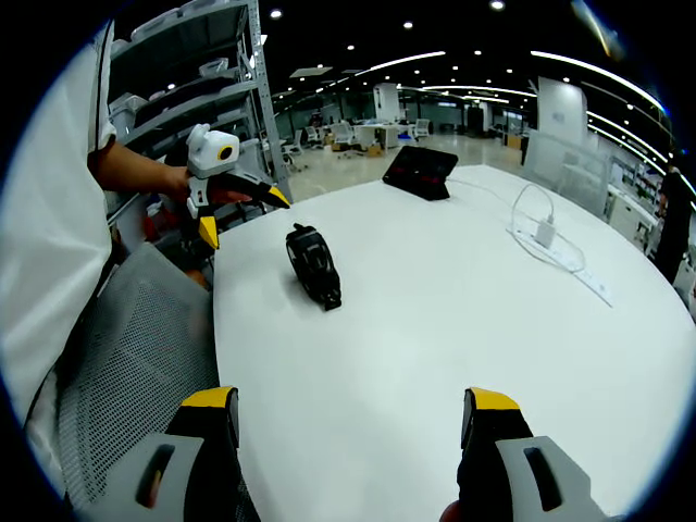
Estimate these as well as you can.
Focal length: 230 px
[request] i need the depth for the small white plug @ (544, 233)
(in mm) Roughly is fine. Return JSON.
[reply] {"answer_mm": 348}
[request] Check which of the point at (431, 402) and the dark tablet @ (424, 170) is farther from the camera. Return JSON.
[reply] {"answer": "dark tablet @ (424, 170)"}
[request] depth from camera for the point at (448, 246)
(in mm) Roughly is fine. Return JSON.
[reply] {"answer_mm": 379}
[request] Estimate the camera's range to the point at (542, 337). (in mm) Roughly is fine. Return JSON.
[reply] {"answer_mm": 214}
[request] Which is nearest the camera out of the point at (424, 210) and the point at (364, 128)? Return JSON.
[reply] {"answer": "point at (424, 210)"}
[request] At what distance from the camera does the point at (324, 381) appear, in mm? Roughly is fine. Return JSON.
[reply] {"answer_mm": 219}
[request] What depth would a depth sensor at the camera report for the point at (257, 381), in mm? Roughly is fine. Return JSON.
[reply] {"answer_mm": 222}
